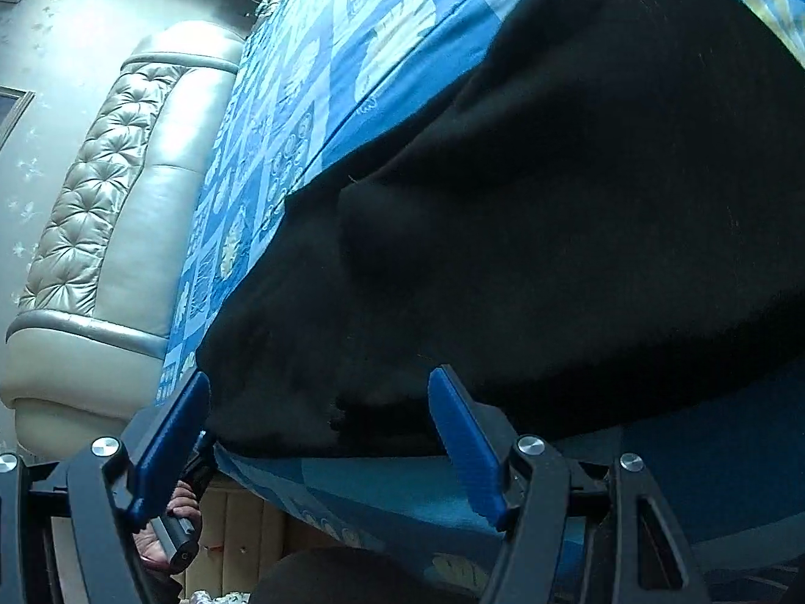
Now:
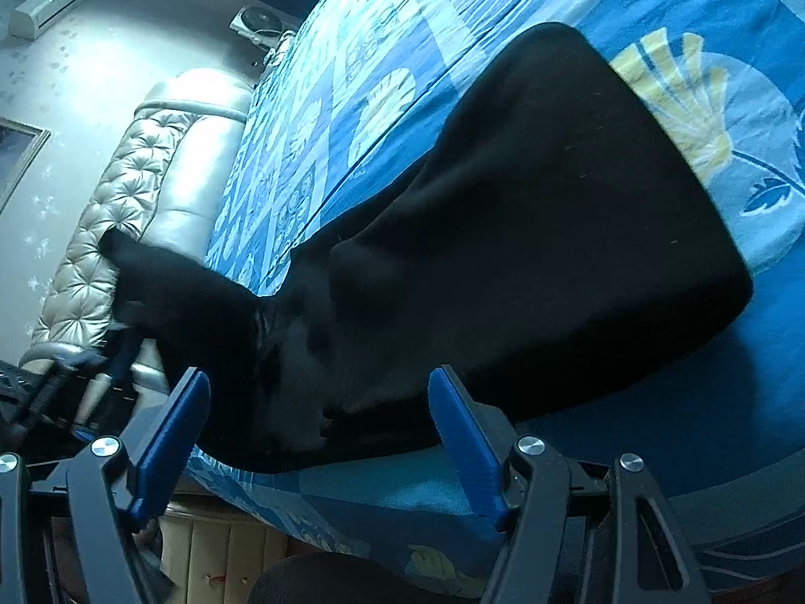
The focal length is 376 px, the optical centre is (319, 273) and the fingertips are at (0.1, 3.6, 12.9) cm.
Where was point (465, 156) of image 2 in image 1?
[525, 71]
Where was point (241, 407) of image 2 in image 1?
[233, 387]
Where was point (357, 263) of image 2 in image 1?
[375, 208]
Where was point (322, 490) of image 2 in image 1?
[331, 487]
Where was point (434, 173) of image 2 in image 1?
[481, 92]
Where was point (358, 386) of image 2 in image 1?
[377, 370]
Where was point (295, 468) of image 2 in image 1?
[298, 455]
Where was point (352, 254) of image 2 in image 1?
[369, 197]
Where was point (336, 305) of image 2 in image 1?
[349, 263]
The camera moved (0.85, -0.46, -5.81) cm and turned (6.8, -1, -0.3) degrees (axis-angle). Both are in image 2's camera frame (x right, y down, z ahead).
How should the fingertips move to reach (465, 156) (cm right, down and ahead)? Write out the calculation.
Same point in image 1: (525, 71)
Lens distortion: too large to triangulate
Depth by eye ≈ 16.5 cm
Right of the camera ≈ 7.0 cm
Down from the camera ≈ -5.6 cm
Offset = (right, down, depth) − fingertips = (7.0, -5.6, 16.5) − (0.1, 3.6, 12.9) = (6.9, -9.2, 3.6) cm
Between the fingers? no
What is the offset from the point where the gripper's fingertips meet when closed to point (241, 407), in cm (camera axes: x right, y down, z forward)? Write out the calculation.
Same point in image 1: (233, 387)
Lens distortion: too large to triangulate
Depth by eye ≈ 31.9 cm
Right of the camera ≈ -7.0 cm
Down from the camera ≈ 12.1 cm
Offset = (right, down, depth) − fingertips = (-7.0, 12.1, 31.9) − (0.1, 3.6, 12.9) = (-7.1, 8.5, 19.0) cm
Between the fingers? no
